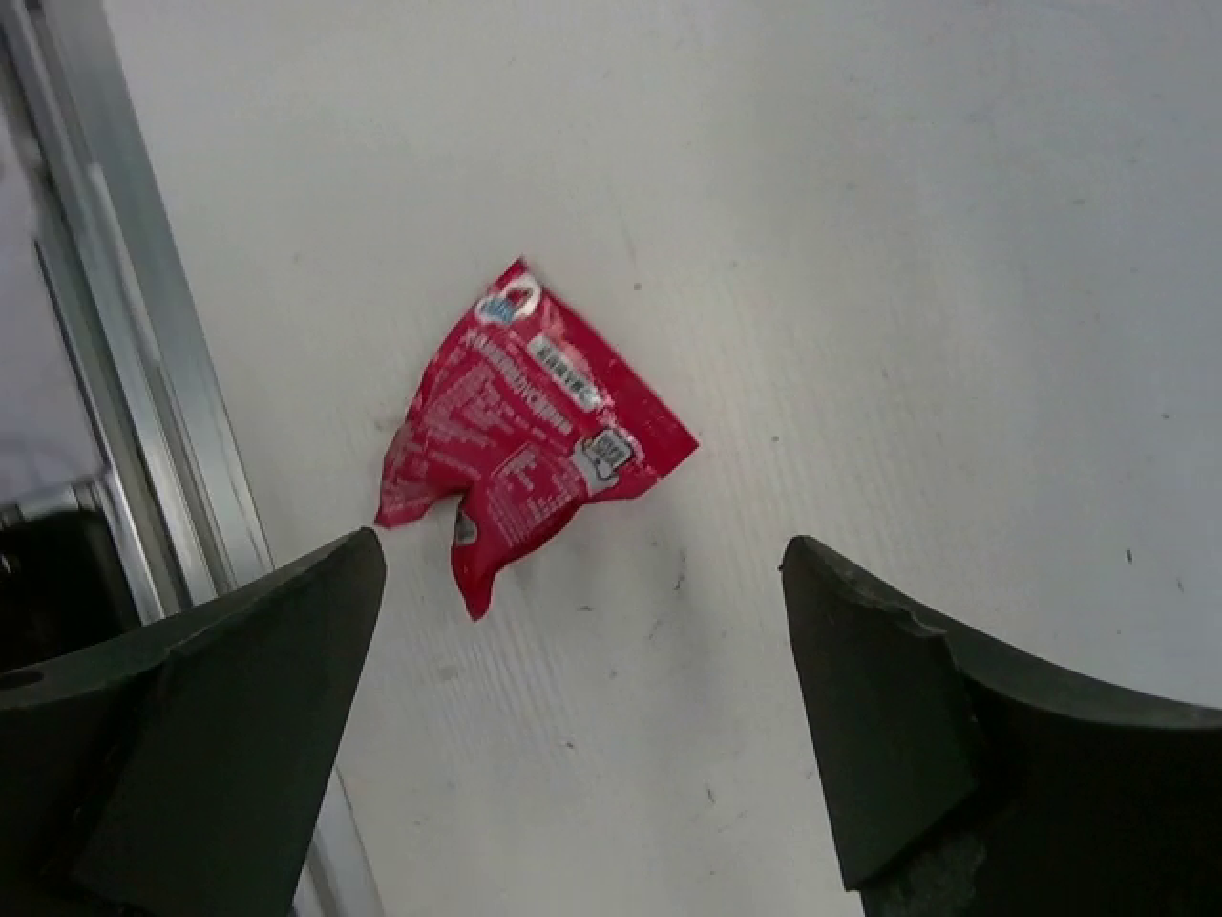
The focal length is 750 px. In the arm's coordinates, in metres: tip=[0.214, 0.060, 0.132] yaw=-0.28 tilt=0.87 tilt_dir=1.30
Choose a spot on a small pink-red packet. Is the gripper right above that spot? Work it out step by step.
Small pink-red packet: at (526, 430)
Going straight down, the gripper lands at: (595, 510)
Offset right in the image ~ -0.024 m
Offset up in the image ~ 0.028 m
Image right, in the arm's axes = (cos(yaw), sin(yaw)) = (cos(-0.28), sin(-0.28)) = (0.961, -0.276)
Image up, in the arm's axes = (-sin(yaw), cos(yaw)) = (0.276, 0.961)
Move = offset right * image right + offset up * image up = -0.024 * (0.961, -0.276) + 0.028 * (0.276, 0.961) = (-0.015, 0.034) m
Target = tip + move = (0.214, 0.060) + (-0.015, 0.034) = (0.199, 0.094) m
Distance to move = sqrt((-0.015)**2 + 0.034**2) = 0.037 m
Lined up (within 0.02 m)? 0.037 >= 0.02, so no
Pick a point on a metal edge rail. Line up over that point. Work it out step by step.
Metal edge rail: at (115, 325)
Going straight down, the gripper lands at: (595, 510)
Offset right in the image ~ -0.176 m
Offset up in the image ~ 0.065 m
Image right, in the arm's axes = (cos(yaw), sin(yaw)) = (cos(-0.28), sin(-0.28)) = (0.961, -0.276)
Image up, in the arm's axes = (-sin(yaw), cos(yaw)) = (0.276, 0.961)
Move = offset right * image right + offset up * image up = -0.176 * (0.961, -0.276) + 0.065 * (0.276, 0.961) = (-0.151, 0.111) m
Target = tip + move = (0.214, 0.060) + (-0.151, 0.111) = (0.063, 0.171) m
Distance to move = sqrt((-0.151)**2 + 0.111**2) = 0.187 m
Lined up before the move (within 0.02 m)? 0.187 >= 0.02, so no
